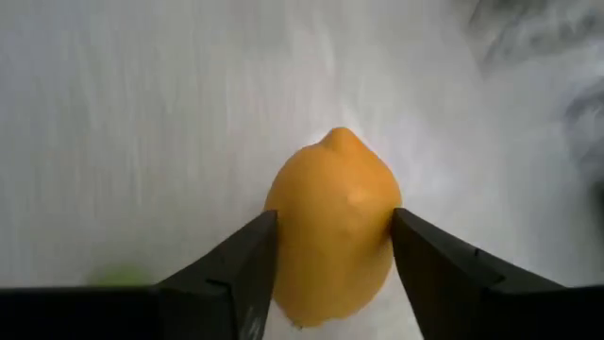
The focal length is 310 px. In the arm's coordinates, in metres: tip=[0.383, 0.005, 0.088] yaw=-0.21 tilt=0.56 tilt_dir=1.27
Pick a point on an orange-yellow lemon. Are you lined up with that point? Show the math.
Orange-yellow lemon: at (333, 225)
Spot straight below the gripper: (333, 223)
Offset right in the image: about -0.001 m
Offset up in the image: about 0.000 m
Image right, in the arm's axes = (cos(yaw), sin(yaw)) = (cos(-0.21), sin(-0.21)) = (0.978, -0.208)
Image up, in the arm's axes = (-sin(yaw), cos(yaw)) = (0.208, 0.978)
Move = offset right * image right + offset up * image up = -0.001 * (0.978, -0.208) + 0.000 * (0.208, 0.978) = (-0.001, 0.000) m
New position = tip + move = (0.383, 0.005) + (-0.001, 0.000) = (0.382, 0.005) m
Length of the move = sqrt((-0.001)^2 + 0.000^2) = 0.001 m
Lined up (within 0.02 m)? 0.001 < 0.02, so yes
